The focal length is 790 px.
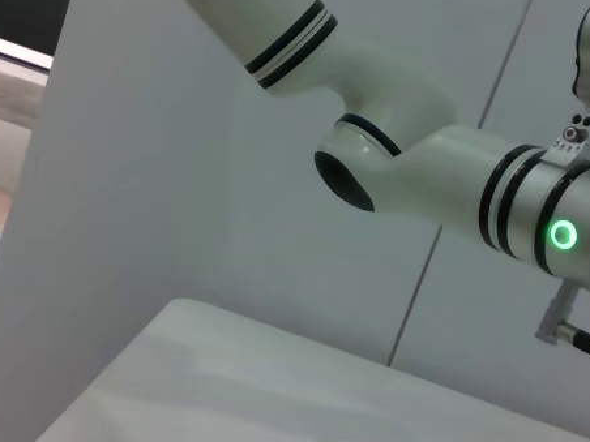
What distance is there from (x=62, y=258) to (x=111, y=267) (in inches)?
1.82

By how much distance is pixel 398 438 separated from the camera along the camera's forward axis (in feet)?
1.96

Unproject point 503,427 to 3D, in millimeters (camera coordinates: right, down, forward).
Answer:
(182, 180, 687)

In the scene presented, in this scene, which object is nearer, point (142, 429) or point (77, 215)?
point (142, 429)

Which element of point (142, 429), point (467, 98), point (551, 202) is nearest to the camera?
point (551, 202)

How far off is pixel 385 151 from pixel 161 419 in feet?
0.72

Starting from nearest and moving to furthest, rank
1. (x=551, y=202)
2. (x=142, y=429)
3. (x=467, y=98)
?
(x=551, y=202) → (x=142, y=429) → (x=467, y=98)

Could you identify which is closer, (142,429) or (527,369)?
(142,429)

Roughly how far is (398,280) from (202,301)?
183 millimetres

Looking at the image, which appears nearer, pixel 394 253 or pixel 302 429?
pixel 302 429

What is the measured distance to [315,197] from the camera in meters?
0.72

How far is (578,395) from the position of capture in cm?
73.7

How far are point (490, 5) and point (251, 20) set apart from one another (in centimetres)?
31.2

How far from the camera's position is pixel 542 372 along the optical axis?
73.3 centimetres

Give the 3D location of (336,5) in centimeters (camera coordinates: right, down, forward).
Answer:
(3.6, -18.8, 68.6)

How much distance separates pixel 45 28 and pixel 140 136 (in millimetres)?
4051

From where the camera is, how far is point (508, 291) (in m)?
0.72

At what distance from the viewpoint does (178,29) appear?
698mm

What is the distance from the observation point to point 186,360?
0.60 metres

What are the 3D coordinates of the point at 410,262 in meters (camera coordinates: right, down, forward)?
(0.106, 0.038, 0.719)

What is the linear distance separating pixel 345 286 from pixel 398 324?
0.06 metres

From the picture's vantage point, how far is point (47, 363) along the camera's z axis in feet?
2.51

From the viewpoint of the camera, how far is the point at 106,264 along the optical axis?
0.74 meters
